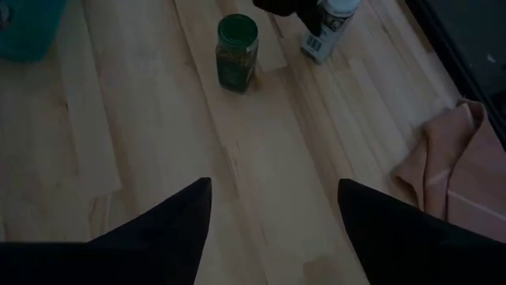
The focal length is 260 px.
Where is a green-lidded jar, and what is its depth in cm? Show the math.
Position in the image: (238, 28)
Edges: (216, 51), (256, 55)
Apparent size = sqrt((256 - 216)^2 + (55 - 51)^2) = 40 px
Actual size ≈ 4.8 cm
Depth = focal length * actual size / apparent size = 260 * 4.8 / 40 = 31.2 cm
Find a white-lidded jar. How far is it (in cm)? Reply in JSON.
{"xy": [337, 13], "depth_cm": 31.0}
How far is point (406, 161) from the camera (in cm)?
36.5
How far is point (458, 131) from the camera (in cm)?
36.4
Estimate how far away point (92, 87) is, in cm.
36.6
